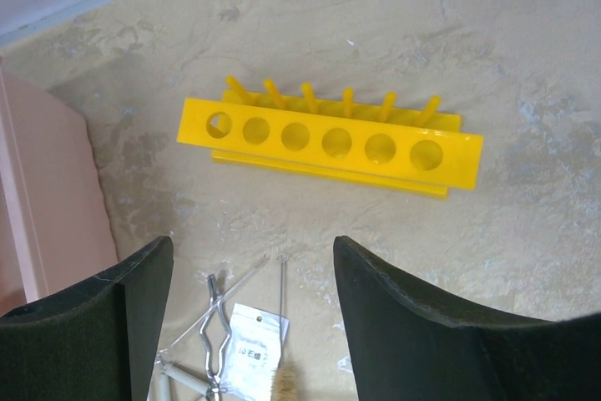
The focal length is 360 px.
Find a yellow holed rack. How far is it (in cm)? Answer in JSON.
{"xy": [388, 146], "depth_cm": 26.7}
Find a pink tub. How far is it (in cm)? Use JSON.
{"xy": [47, 219], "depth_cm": 31.3}
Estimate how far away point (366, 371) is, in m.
0.107
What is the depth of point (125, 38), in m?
0.426
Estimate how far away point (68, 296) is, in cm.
8.6
